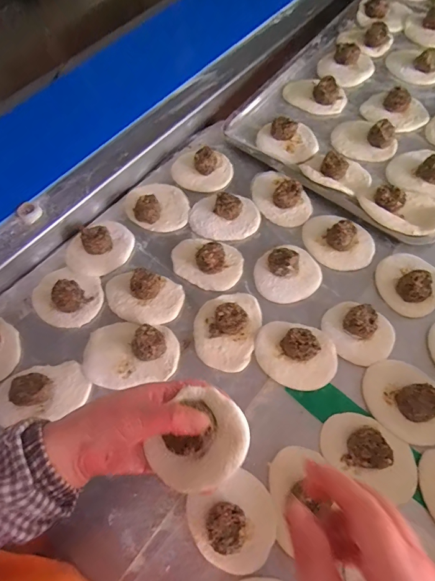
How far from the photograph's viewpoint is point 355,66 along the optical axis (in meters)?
0.672

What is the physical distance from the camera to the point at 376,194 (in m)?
0.537

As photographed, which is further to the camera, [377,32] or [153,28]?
[153,28]

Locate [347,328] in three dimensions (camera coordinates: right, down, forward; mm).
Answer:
(160, 46, 445)

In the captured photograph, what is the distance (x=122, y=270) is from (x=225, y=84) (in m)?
0.417

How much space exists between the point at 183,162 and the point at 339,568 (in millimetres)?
569

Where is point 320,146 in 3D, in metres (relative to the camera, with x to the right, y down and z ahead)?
(0.175, -0.244, 0.612)

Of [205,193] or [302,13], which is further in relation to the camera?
[302,13]

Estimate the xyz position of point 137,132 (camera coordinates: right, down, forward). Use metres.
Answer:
(-0.136, -0.265, 0.608)

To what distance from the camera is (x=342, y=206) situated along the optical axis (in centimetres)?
55.3

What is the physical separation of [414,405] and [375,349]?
0.076 meters

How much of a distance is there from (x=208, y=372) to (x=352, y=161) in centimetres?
40.8

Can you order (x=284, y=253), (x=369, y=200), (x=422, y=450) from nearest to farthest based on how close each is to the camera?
1. (x=422, y=450)
2. (x=284, y=253)
3. (x=369, y=200)

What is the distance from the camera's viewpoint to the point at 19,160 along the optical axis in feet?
2.113

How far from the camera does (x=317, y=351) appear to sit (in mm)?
419

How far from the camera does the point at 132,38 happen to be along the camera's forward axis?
75.7cm

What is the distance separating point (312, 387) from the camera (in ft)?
1.387

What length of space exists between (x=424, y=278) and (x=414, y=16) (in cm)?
59.8

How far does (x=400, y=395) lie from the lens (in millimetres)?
410

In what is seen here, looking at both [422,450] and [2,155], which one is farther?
[2,155]

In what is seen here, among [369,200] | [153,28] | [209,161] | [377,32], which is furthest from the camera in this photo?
[153,28]

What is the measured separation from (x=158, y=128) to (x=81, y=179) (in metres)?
0.167

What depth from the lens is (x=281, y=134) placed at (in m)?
0.613
